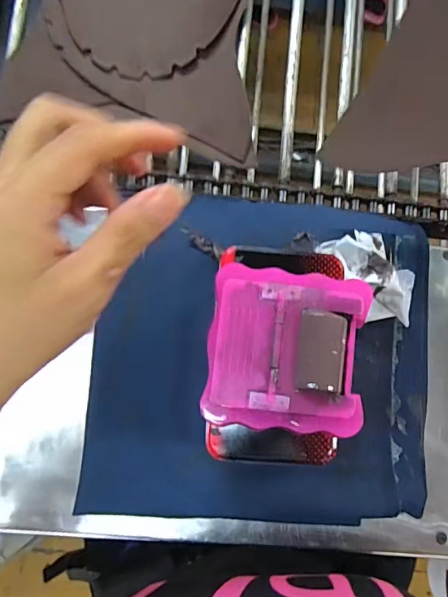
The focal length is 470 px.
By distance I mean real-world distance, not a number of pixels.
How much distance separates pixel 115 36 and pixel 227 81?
0.397 ft

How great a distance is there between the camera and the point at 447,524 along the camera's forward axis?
389mm

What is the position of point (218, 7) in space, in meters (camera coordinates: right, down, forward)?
(0.003, -0.297, 0.532)

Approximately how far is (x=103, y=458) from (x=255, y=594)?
21.8 cm

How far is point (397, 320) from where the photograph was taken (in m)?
0.430

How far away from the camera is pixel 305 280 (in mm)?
318

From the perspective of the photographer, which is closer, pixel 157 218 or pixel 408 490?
pixel 157 218

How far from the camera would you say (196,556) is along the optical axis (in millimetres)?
403

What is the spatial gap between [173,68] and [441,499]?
1.653 feet

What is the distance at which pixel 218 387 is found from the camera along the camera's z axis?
0.993 feet

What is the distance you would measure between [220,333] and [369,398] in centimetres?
18.8

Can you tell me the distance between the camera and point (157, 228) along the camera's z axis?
0.210 m

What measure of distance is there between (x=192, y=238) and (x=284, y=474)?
0.757 ft

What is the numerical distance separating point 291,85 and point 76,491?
0.455 meters

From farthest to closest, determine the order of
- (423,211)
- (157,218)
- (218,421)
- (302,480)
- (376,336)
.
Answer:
(423,211) > (376,336) > (302,480) > (218,421) > (157,218)

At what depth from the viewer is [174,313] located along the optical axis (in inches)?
17.44

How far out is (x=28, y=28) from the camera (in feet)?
1.798

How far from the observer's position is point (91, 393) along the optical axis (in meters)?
0.434

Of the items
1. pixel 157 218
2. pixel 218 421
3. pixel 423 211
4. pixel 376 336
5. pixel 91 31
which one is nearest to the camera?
pixel 157 218

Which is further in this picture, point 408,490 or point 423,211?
point 423,211

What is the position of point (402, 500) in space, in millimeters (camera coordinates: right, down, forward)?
(160, 181, 375)

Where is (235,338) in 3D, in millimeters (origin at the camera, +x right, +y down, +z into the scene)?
(11, 30, 309)
